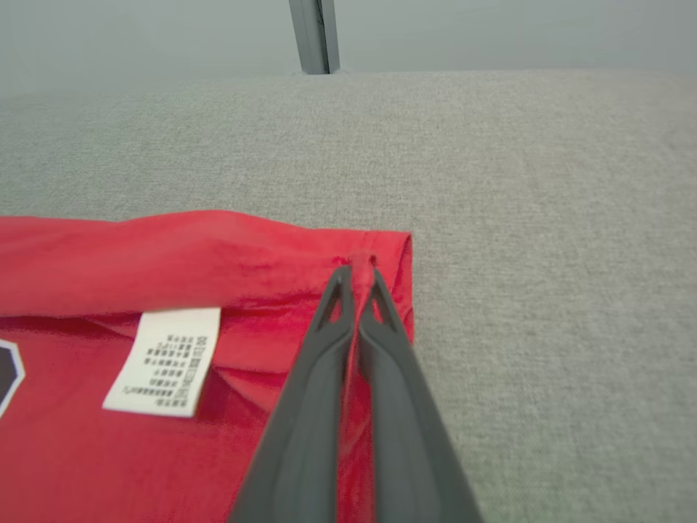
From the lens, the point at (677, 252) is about 14 centimetres away.
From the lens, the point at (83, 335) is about 13 centimetres away.
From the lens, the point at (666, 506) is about 9 centimetres away.
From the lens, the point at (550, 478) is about 10 centimetres away.
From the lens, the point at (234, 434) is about 11 centimetres away.
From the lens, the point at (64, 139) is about 24 centimetres away.
